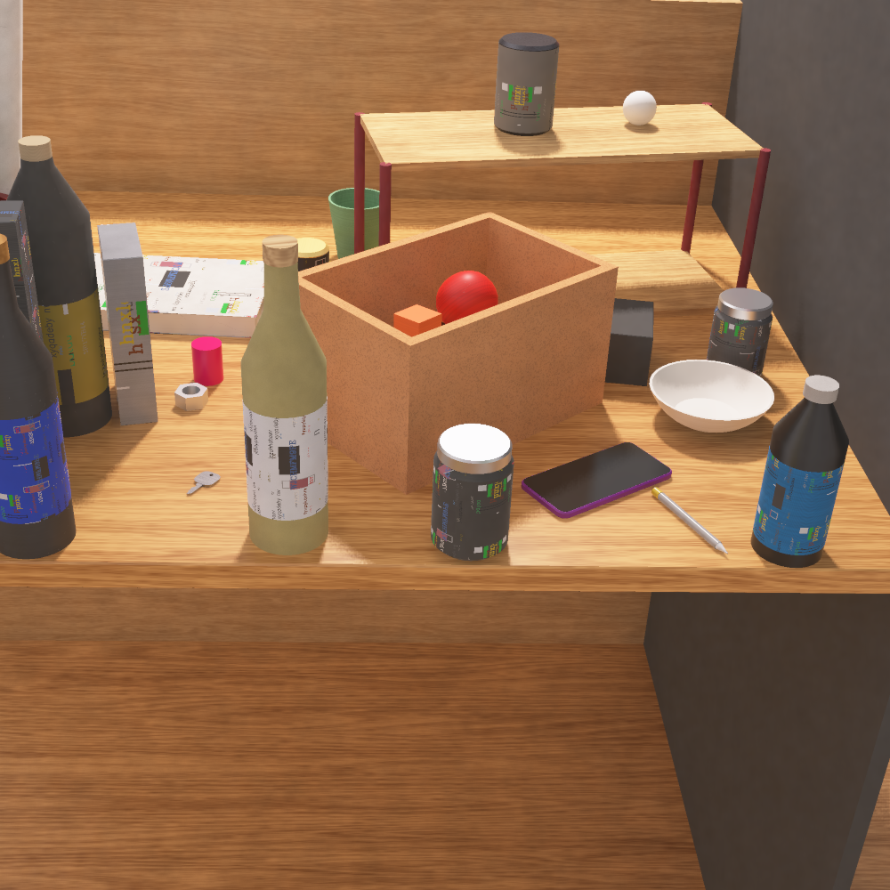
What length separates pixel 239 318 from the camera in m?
1.573

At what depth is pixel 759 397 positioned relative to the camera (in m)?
1.458

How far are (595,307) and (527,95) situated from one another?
1.079ft

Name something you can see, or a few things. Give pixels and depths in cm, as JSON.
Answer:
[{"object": "bowl", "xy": [710, 394], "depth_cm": 149.3}, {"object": "jar", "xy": [741, 328], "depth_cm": 149.0}]

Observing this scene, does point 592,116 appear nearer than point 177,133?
Yes

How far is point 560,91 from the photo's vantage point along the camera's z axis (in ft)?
6.326

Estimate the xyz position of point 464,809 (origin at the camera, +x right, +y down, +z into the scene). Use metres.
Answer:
(0.032, 0.605, 2.132)

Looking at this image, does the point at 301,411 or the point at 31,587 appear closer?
the point at 301,411

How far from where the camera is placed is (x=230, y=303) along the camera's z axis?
5.254 feet

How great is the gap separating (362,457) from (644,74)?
895mm

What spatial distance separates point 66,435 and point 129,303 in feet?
0.536

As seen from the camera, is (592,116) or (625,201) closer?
(592,116)

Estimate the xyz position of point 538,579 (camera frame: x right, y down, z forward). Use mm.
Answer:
(89, 128, 1219)

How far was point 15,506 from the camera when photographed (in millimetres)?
1160

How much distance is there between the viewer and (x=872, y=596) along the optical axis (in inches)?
53.09

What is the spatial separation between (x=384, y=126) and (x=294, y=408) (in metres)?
0.602

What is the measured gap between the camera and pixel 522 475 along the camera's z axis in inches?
52.92

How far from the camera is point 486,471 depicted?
1160 millimetres
